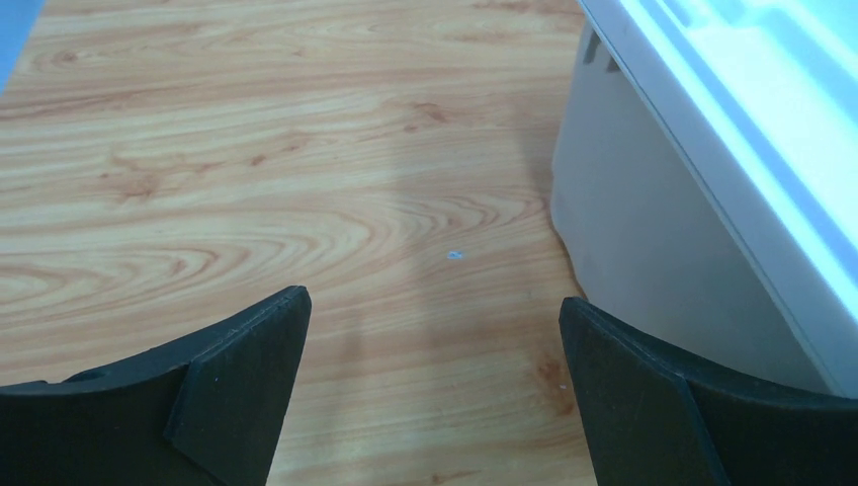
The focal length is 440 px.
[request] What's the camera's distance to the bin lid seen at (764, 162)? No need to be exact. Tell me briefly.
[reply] Somewhere near 9 centimetres.
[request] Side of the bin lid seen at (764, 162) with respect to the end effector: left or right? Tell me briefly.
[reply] Looks like right.
